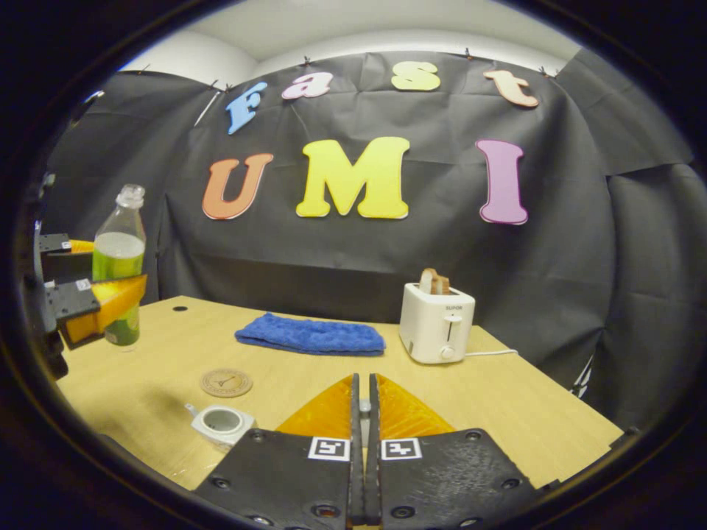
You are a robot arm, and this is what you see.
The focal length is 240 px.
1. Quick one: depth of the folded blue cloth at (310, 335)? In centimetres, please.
54.1cm
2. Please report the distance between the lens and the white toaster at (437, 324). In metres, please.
0.419m
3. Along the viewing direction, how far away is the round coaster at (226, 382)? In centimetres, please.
31.0cm
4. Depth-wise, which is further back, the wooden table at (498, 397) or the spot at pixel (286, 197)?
the spot at pixel (286, 197)
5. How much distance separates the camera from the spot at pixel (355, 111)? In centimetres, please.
70.4cm
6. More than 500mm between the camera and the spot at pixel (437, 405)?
nope
